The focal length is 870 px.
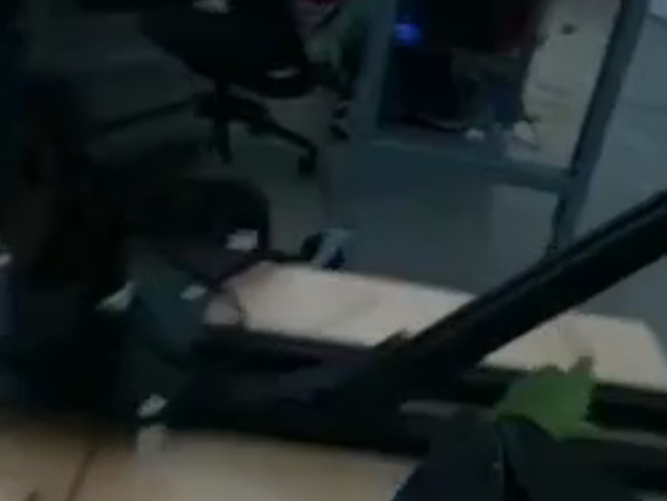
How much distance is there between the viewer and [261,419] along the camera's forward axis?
434 mm

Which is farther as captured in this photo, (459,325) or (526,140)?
(526,140)

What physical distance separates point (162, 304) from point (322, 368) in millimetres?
93

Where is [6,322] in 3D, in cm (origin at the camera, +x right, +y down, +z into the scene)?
(-15.6, 3.6, 43.2)

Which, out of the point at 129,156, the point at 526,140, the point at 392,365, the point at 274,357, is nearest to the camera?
the point at 129,156

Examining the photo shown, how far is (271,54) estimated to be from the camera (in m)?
2.931

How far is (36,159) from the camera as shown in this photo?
14.96 inches

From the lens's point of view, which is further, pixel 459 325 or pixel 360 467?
pixel 360 467

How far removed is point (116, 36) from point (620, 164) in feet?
9.170

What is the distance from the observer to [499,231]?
110.51 inches

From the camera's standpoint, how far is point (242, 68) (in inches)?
114.50

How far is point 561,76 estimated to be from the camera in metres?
3.428

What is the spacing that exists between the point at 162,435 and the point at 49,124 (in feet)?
0.504

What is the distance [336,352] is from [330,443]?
53 mm

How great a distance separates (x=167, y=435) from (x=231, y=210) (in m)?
0.195

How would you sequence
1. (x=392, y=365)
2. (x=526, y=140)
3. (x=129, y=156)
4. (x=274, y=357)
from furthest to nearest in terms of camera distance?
(x=526, y=140), (x=274, y=357), (x=392, y=365), (x=129, y=156)

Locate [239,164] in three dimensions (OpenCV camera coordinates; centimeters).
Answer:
(-30.3, -27.9, 295.3)

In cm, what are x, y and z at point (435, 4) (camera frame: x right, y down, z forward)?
(33.9, -79.9, 286.7)

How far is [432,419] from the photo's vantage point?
442mm

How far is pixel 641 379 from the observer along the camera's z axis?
0.535m

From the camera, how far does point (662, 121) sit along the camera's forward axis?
3471 millimetres

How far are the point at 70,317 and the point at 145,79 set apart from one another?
0.382 feet
